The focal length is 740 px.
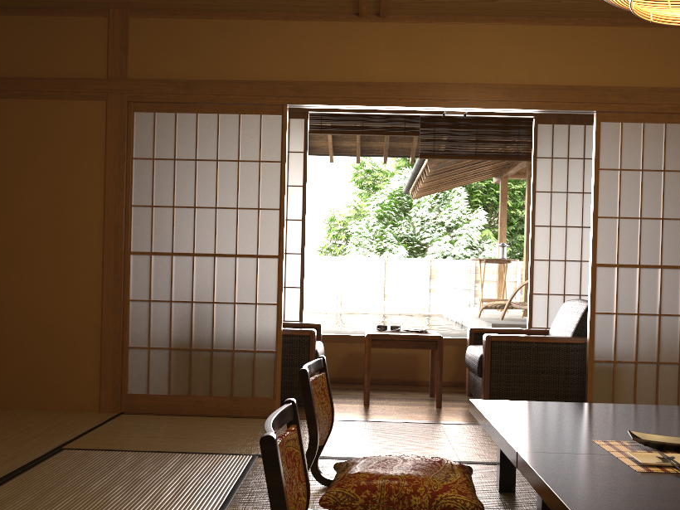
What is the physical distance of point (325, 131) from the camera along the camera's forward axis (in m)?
6.33

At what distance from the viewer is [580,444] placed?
2324 millimetres

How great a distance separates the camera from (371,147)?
783 centimetres

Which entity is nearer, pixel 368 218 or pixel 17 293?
pixel 17 293

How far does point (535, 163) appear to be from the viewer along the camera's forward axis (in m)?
6.19

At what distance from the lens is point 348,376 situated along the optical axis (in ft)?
20.3

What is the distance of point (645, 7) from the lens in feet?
7.97

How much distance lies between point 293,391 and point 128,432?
47.8 inches

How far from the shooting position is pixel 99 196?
181 inches

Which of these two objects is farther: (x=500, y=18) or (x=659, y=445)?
(x=500, y=18)

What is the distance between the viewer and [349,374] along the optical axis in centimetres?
618

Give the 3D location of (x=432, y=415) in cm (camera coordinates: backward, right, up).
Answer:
(-472, 60, -104)

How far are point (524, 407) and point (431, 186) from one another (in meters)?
7.33

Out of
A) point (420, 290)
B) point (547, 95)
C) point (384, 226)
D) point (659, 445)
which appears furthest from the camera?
point (384, 226)

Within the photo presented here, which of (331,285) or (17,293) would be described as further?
(331,285)

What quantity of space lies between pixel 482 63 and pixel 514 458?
2.95 meters

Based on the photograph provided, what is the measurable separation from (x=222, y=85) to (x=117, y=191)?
924mm

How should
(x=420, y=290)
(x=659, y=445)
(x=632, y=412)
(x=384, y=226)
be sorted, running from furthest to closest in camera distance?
(x=384, y=226)
(x=420, y=290)
(x=632, y=412)
(x=659, y=445)

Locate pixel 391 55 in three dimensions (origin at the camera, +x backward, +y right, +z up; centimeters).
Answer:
(-457, 32, 122)

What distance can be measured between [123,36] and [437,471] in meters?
3.35

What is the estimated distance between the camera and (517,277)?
12.2 m

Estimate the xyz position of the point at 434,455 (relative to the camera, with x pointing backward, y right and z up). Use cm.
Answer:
(-362, 47, -100)

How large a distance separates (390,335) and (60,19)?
2926mm
